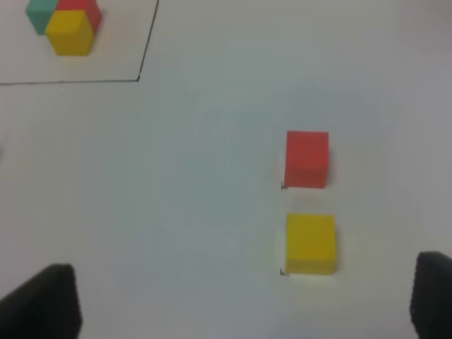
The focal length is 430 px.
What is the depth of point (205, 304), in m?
0.37
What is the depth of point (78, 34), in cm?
52.9
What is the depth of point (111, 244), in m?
0.41
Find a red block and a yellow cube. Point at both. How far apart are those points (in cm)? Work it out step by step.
Red block: at (306, 148), depth ≈ 40.5 cm
Yellow cube: at (311, 252), depth ≈ 35.4 cm
Offset across the image ≈ 8.8 cm
Depth offset = 40.5 - 35.4 = 5.1 cm
Total distance = √(offset across the image² + depth offset²) = √(8.8² + 5.1²) = 10.2 cm
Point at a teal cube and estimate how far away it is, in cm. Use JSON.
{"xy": [35, 12], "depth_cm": 54.9}
